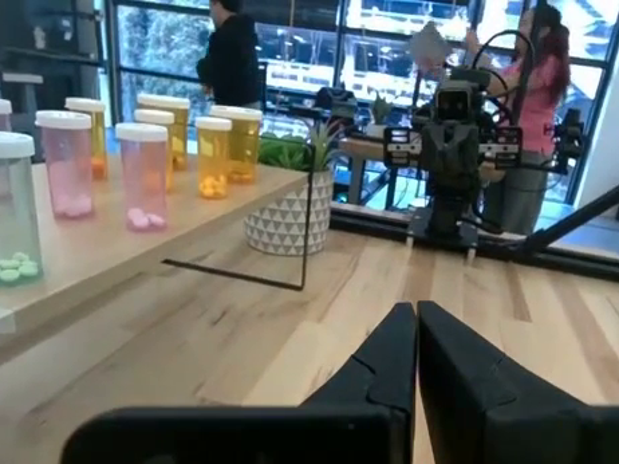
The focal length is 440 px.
Relative to the pink bottle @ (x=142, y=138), the potted plant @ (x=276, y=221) in camera depth is farther.
For the potted plant versus the pink bottle in the camera frame, the vertical direction is down.
